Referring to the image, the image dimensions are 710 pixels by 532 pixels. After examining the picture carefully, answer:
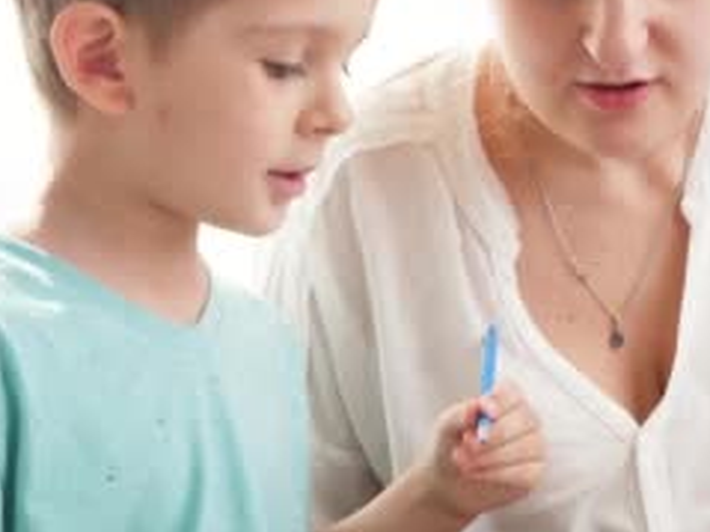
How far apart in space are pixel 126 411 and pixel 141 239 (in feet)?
0.34

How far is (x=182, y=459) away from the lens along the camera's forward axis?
1098 mm

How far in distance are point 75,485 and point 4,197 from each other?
92 cm

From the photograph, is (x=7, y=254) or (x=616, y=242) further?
(x=616, y=242)

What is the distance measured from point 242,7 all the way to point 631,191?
47 cm

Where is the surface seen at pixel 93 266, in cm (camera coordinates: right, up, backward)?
(-14, 0, -110)

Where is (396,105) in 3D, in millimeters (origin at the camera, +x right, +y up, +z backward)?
(30, 118, -1459)

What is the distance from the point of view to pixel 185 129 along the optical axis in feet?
3.52

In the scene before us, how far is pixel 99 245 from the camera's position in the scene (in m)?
1.10

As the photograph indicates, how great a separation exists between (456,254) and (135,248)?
34cm

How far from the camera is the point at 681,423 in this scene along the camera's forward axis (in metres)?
1.37

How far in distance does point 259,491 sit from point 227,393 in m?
0.06

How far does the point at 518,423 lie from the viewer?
1.19 meters

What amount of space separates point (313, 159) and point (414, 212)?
1.02ft

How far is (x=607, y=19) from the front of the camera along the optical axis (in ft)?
4.11

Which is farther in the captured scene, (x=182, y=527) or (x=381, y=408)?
(x=381, y=408)

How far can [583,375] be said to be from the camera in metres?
1.35

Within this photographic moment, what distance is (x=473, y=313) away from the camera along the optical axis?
1.39m

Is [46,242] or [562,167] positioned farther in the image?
[562,167]

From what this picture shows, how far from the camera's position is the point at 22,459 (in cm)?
102

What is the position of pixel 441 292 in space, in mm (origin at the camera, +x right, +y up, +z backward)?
(60, -19, -1399)
